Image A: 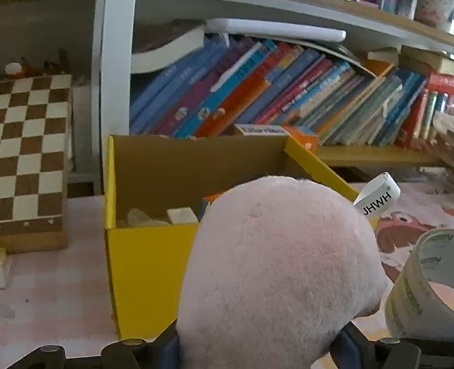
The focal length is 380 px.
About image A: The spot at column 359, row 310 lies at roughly 120 millimetres from the camera.
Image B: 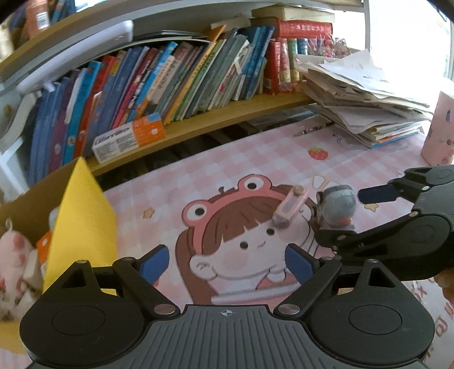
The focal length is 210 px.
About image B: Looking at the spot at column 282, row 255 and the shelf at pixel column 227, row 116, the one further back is the shelf at pixel column 227, row 116.
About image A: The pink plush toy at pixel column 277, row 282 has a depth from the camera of 110 millimetres.
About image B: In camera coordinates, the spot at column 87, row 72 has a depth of 286 millimetres.
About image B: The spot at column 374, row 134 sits 329 millimetres from the camera.
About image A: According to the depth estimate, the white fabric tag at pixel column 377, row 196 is 142 millimetres from the camera.
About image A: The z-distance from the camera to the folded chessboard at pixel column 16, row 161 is 426 millimetres.
